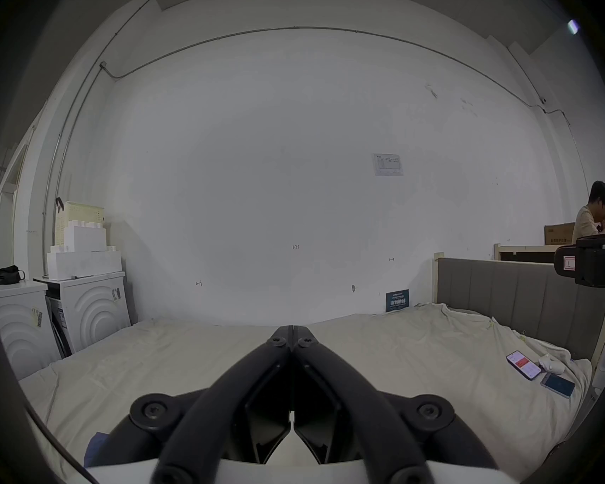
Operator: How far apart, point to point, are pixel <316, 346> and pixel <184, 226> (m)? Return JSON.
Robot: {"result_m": 1.332}
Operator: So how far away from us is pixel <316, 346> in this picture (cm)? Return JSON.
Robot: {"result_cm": 8.7}
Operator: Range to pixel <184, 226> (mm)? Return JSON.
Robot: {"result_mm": 1160}
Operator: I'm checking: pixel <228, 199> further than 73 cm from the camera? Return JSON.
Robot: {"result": true}
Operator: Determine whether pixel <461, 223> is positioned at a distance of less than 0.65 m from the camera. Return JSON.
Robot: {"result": false}
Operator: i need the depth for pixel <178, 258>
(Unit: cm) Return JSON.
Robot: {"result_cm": 115.4}
